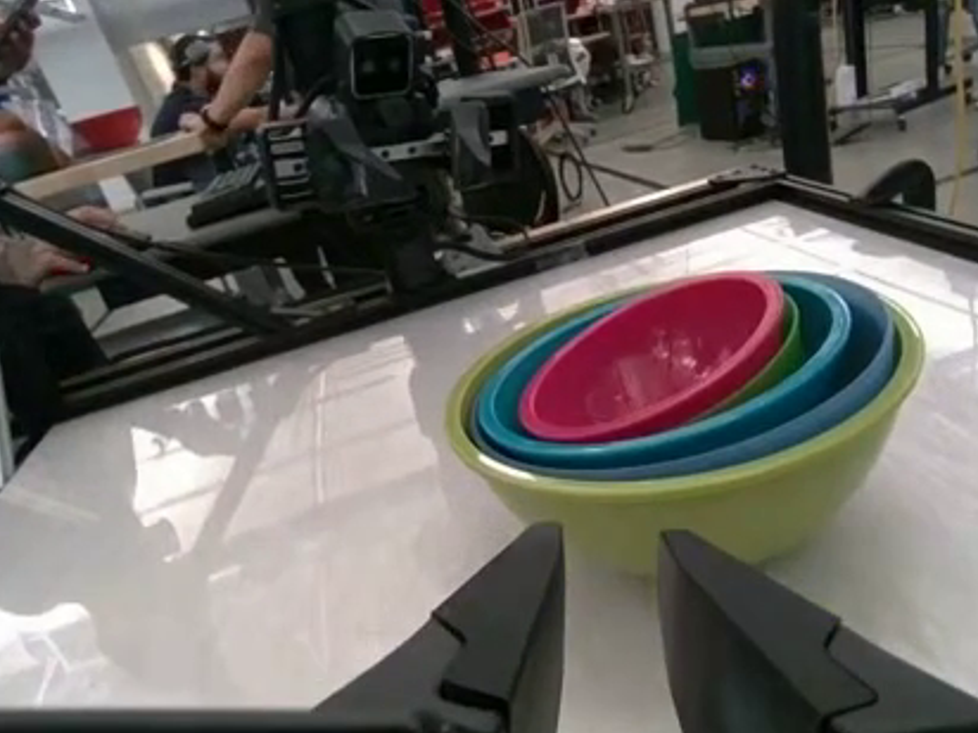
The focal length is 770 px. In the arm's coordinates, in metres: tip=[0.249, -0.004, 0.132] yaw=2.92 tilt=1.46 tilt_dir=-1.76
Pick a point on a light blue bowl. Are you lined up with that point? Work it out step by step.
Light blue bowl: pixel (803, 390)
Spot straight below the gripper: below the picture
Error right in the picture ≈ 0.063 m
Error up in the picture ≈ 0.147 m
Picture right, in the arm's axes = (cos(yaw), sin(yaw)) = (cos(2.92), sin(2.92)) = (-0.976, 0.220)
Picture up, in the arm's axes = (-sin(yaw), cos(yaw)) = (-0.220, -0.976)
Move = error right · picture right + error up · picture up = 0.063 · (-0.976, 0.220) + 0.147 · (-0.220, -0.976) = (-0.094, -0.130) m
New position = tip + move = (0.249, -0.004) + (-0.094, -0.130) = (0.155, -0.134) m
Distance to move = √((-0.094)² + (-0.130)²) = 0.160 m
Lined up (within 0.02 m)? 0.160 ≥ 0.02, so no
